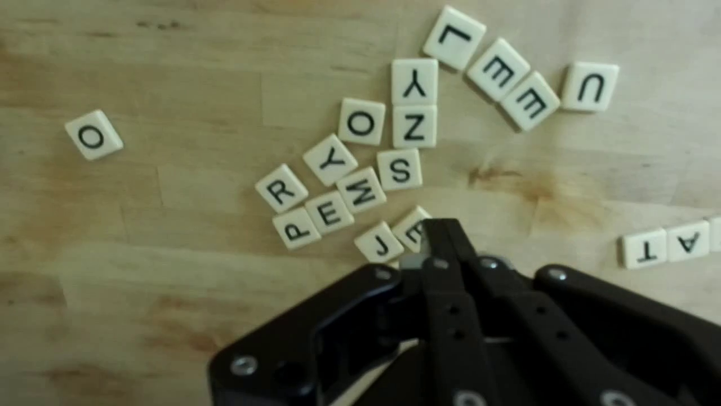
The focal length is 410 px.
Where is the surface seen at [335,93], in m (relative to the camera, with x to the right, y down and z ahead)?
(-0.011, -0.046, 0.174)

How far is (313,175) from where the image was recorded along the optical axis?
0.621 feet

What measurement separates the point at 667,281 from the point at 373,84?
0.18 metres

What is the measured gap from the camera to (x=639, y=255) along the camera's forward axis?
0.20 metres

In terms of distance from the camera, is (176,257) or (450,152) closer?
(450,152)

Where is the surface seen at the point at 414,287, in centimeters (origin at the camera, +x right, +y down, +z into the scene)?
(1.6, 2.5, 12.3)

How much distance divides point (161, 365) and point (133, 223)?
9.6cm

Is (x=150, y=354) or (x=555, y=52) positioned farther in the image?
(x=150, y=354)

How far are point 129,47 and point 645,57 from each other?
20.8cm

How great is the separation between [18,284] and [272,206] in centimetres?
15.4

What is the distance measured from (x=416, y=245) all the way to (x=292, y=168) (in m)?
0.07

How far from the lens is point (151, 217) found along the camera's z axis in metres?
0.20

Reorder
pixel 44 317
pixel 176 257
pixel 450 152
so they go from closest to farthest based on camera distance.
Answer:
pixel 450 152 < pixel 176 257 < pixel 44 317

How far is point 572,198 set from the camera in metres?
0.19

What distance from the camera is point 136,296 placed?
0.739ft

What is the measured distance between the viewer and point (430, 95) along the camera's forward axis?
170 millimetres

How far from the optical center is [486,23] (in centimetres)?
16.1

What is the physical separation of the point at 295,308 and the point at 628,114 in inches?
6.30

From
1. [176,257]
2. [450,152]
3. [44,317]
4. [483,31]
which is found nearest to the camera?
[483,31]

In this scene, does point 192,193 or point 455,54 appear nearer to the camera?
point 455,54

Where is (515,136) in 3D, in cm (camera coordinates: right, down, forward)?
(6.6, -2.9, 17.9)

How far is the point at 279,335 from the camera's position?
94mm

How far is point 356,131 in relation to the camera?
0.18 m
